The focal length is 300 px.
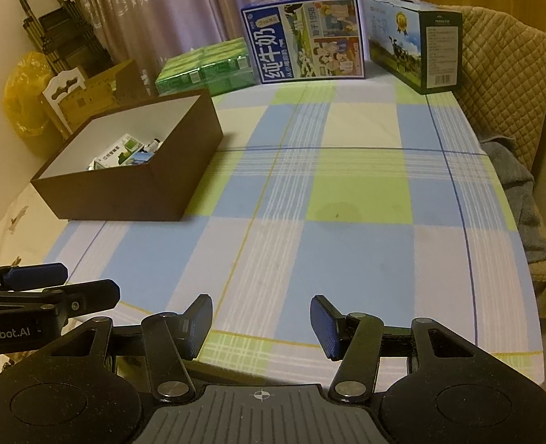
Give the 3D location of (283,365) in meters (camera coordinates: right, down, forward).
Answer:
(0.012, 0.148, 0.287)

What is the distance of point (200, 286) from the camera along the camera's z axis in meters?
0.374

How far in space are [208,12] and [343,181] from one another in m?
1.598

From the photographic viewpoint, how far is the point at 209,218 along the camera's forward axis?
459mm

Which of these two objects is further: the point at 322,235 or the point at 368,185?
the point at 368,185

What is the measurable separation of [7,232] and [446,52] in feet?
6.300

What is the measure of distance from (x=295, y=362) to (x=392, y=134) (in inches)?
17.03

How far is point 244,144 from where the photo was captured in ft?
1.907

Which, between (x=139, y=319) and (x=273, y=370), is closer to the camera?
(x=273, y=370)

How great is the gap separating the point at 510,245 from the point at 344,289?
241 mm

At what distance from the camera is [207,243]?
42.5 cm

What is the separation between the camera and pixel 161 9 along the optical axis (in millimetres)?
1421

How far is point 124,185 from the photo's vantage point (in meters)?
0.426

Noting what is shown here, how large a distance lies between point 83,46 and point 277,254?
2152 mm

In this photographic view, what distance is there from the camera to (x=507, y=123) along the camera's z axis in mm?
691

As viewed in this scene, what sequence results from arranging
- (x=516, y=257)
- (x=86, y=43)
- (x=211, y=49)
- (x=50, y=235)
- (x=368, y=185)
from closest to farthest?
(x=516, y=257) → (x=368, y=185) → (x=211, y=49) → (x=50, y=235) → (x=86, y=43)

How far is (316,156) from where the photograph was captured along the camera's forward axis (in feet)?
1.682

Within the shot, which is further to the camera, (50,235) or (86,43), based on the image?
(86,43)

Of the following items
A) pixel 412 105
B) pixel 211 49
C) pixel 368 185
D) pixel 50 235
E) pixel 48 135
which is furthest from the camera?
pixel 48 135

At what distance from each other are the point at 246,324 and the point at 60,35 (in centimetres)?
214.7

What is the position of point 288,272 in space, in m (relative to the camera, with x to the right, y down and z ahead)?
(0.019, 0.062, 0.366)

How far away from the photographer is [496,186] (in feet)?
1.254

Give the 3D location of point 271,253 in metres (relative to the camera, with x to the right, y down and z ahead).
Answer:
(-0.001, 0.041, 0.391)
